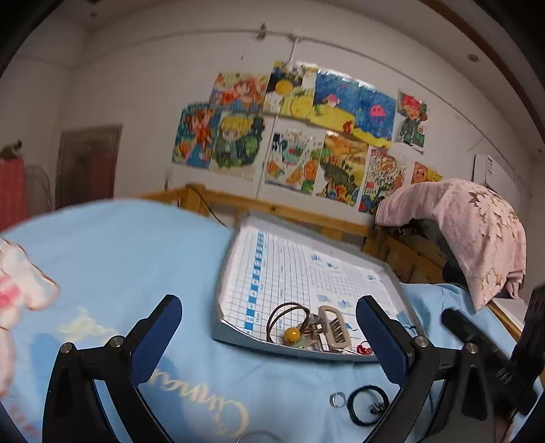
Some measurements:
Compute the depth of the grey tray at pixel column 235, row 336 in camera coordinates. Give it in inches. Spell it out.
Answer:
Seven inches
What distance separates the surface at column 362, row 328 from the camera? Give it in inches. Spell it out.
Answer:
Four inches
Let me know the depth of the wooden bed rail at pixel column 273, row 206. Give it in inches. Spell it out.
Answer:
Forty-two inches
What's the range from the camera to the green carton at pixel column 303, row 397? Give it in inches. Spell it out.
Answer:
Not in this picture
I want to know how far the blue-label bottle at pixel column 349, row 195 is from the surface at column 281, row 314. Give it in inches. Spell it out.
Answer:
No blue-label bottle in this image
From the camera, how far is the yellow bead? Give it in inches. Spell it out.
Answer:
Eight inches
